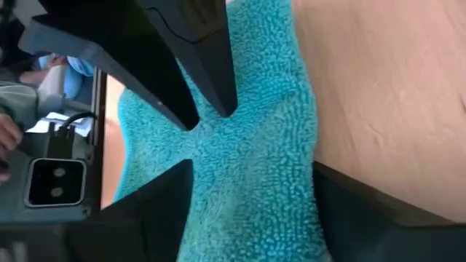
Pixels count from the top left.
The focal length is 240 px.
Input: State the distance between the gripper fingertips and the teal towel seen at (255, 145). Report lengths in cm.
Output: 1.2 cm
